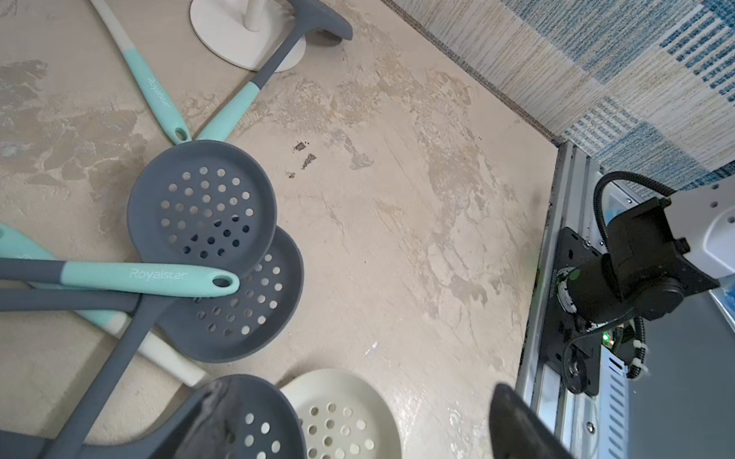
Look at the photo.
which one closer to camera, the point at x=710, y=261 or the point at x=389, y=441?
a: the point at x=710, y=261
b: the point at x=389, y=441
b
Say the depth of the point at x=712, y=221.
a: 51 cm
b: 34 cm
b
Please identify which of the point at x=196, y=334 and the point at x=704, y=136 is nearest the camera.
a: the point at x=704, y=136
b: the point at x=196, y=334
b
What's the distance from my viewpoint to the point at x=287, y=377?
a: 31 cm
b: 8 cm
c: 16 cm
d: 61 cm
a
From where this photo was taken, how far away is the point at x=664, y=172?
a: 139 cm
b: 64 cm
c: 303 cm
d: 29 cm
b
